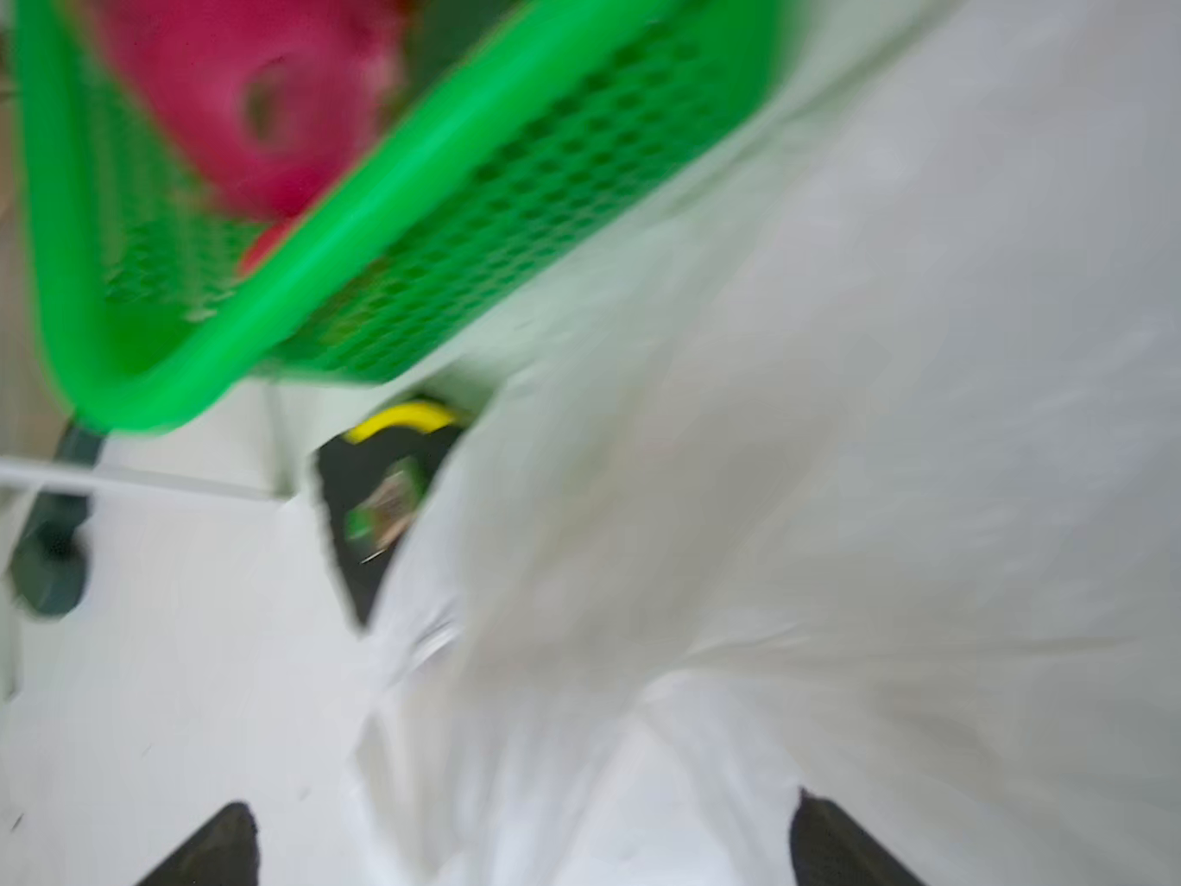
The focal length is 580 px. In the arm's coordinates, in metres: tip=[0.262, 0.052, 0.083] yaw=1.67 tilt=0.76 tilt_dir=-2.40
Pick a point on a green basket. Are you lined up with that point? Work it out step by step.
Green basket: pixel (538, 88)
Where the gripper would land if lowered straight down: (667, 722)
Error right in the image: about 0.004 m
Error up in the image: about 0.122 m
Image right, in the arm's axes = (cos(yaw), sin(yaw)) = (cos(1.67), sin(1.67)) = (-0.099, 0.995)
Image up, in the arm's axes = (-sin(yaw), cos(yaw)) = (-0.995, -0.099)
Move = error right * image right + error up * image up = 0.004 * (-0.099, 0.995) + 0.122 * (-0.995, -0.099) = (-0.122, -0.008) m
Target = tip + move = (0.262, 0.052) + (-0.122, -0.008) = (0.140, 0.044) m
Length of the move = sqrt((-0.122)^2 + (-0.008)^2) = 0.122 m
Lined up (within 0.02 m)? 0.122 >= 0.02, so no
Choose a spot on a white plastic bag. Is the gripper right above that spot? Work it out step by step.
White plastic bag: pixel (924, 523)
Where the gripper would land if lowered straight down: (667, 722)
Error right in the image: about 0.064 m
Error up in the image: about 0.051 m
Image right, in the arm's axes = (cos(yaw), sin(yaw)) = (cos(1.67), sin(1.67)) = (-0.099, 0.995)
Image up, in the arm's axes = (-sin(yaw), cos(yaw)) = (-0.995, -0.099)
Move = error right * image right + error up * image up = 0.064 * (-0.099, 0.995) + 0.051 * (-0.995, -0.099) = (-0.057, 0.059) m
Target = tip + move = (0.262, 0.052) + (-0.057, 0.059) = (0.205, 0.111) m
Length of the move = sqrt((-0.057)^2 + 0.059^2) = 0.082 m
Lined up (within 0.02 m)? 0.082 >= 0.02, so no
